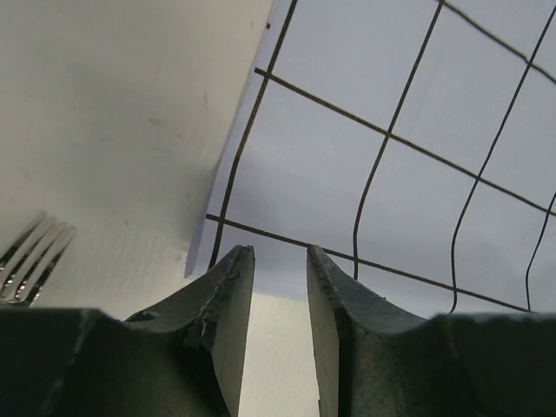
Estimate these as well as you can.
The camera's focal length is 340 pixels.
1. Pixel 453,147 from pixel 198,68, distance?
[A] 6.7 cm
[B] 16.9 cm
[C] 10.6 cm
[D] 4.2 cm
[B] 16.9 cm
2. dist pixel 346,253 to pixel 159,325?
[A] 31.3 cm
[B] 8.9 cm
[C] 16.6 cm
[C] 16.6 cm
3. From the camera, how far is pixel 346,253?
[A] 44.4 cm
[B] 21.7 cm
[B] 21.7 cm
